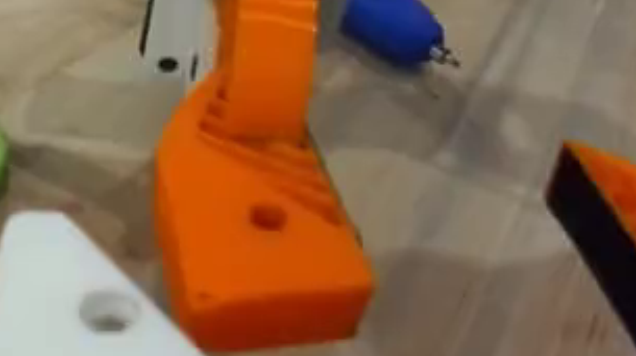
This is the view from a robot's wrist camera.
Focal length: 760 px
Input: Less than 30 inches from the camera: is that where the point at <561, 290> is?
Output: yes
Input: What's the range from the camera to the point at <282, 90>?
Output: 7.1 inches
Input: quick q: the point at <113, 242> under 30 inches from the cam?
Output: yes
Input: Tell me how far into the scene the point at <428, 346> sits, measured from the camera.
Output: 14.6 inches
